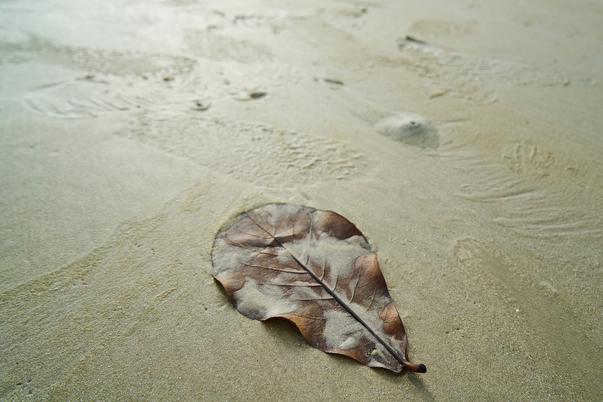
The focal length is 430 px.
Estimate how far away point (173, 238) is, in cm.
31.3
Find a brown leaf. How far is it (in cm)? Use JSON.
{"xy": [313, 282], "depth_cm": 26.8}
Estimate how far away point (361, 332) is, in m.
0.24
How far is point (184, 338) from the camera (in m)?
0.25
